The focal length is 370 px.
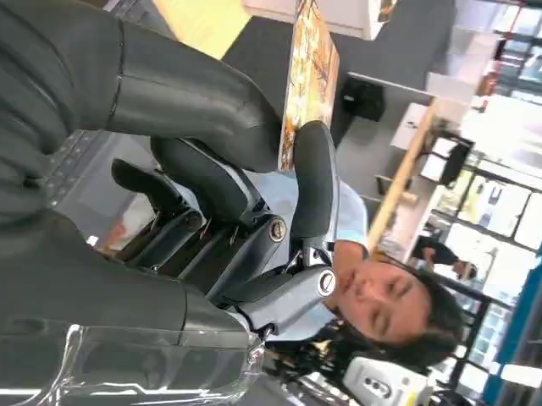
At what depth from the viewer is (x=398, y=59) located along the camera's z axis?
266.0 centimetres

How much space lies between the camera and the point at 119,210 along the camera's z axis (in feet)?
2.08

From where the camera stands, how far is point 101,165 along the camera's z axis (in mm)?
551

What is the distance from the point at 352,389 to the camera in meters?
1.75

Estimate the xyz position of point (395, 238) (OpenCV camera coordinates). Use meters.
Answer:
(0.977, 0.281, 2.788)

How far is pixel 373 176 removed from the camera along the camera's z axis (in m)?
2.73

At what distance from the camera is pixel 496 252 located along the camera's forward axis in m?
3.85

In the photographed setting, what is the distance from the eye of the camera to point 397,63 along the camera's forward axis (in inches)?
104.72

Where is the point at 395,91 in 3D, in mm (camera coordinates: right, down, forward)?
(936, -838, 2689)

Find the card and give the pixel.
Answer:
(306, 80)

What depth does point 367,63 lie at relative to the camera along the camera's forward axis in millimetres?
2680

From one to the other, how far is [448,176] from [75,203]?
2.60m
